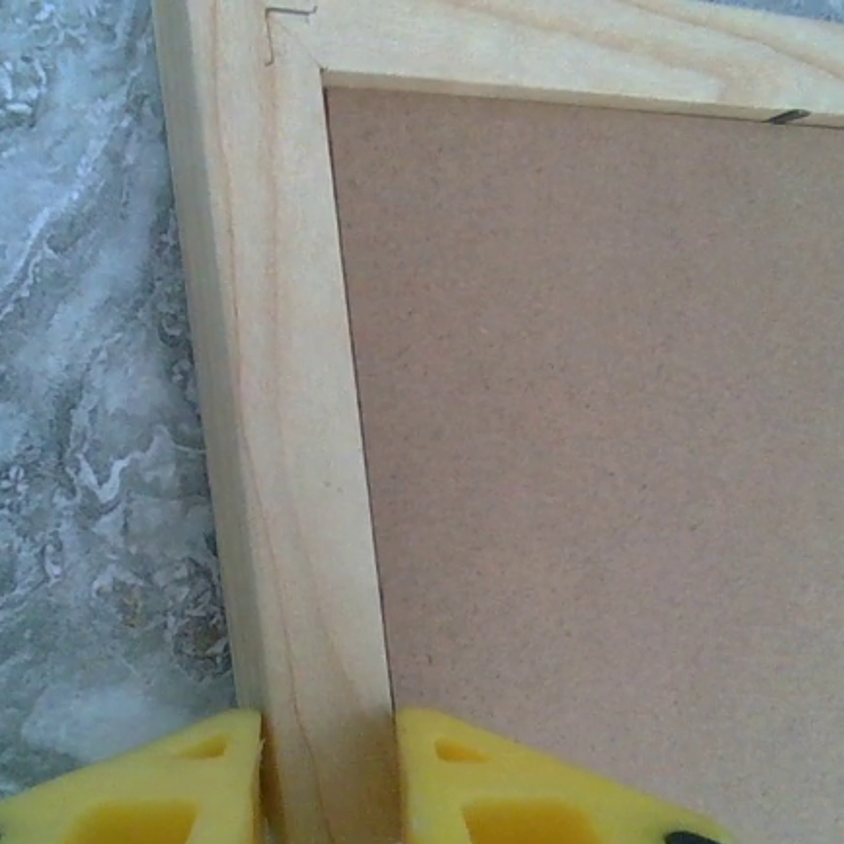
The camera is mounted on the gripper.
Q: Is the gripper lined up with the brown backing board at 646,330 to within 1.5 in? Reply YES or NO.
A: NO.
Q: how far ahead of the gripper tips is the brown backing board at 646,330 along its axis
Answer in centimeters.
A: 4.9 cm.
